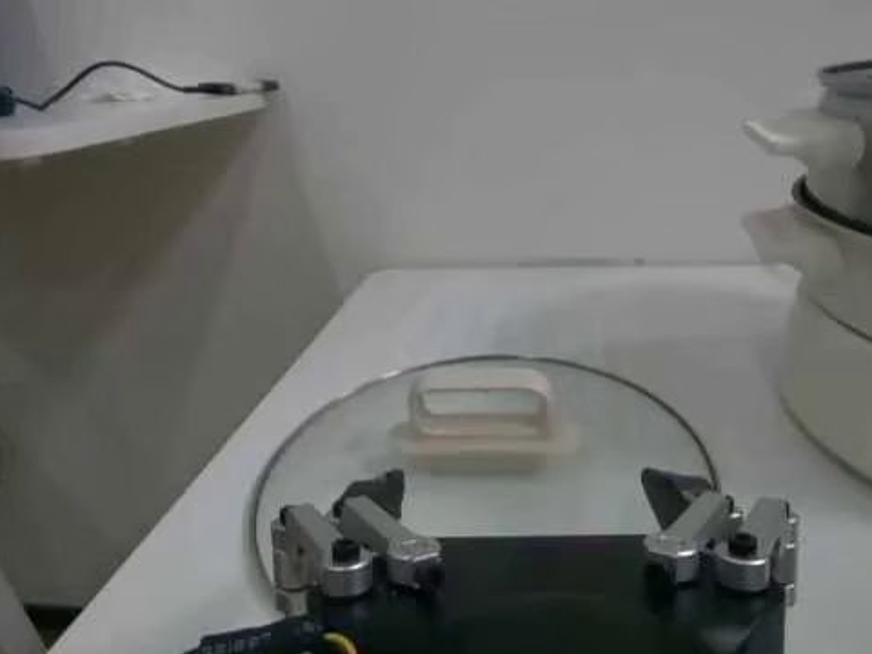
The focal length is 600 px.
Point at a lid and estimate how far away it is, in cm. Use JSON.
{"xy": [522, 440], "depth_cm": 36.0}
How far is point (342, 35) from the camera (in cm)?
62.7
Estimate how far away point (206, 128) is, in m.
0.680
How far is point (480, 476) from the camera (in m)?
0.378
